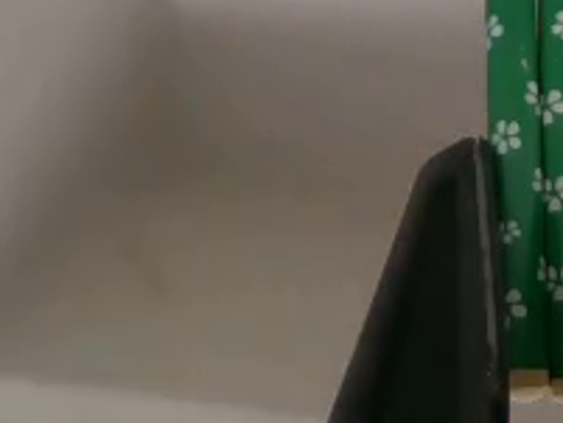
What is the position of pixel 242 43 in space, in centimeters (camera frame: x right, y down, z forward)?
(-1.1, -5.3, 29.6)

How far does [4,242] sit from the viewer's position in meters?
0.227

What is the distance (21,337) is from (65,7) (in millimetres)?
80

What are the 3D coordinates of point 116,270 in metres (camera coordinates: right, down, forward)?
(-0.039, 0.014, 0.241)

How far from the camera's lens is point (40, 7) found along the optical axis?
225mm

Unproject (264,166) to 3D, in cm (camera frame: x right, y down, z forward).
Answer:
(-0.4, -1.5, 30.2)

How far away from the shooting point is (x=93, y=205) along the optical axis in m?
0.264

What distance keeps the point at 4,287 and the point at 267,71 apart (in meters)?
0.110

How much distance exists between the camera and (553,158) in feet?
0.369

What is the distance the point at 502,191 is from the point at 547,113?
12 millimetres

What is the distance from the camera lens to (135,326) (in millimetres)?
221

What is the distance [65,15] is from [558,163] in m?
0.157

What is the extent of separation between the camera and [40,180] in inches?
9.33

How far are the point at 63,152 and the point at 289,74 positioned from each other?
0.266ft

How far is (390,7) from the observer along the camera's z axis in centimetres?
27.4

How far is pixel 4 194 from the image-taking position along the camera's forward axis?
8.81 inches

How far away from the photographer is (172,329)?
0.220 m
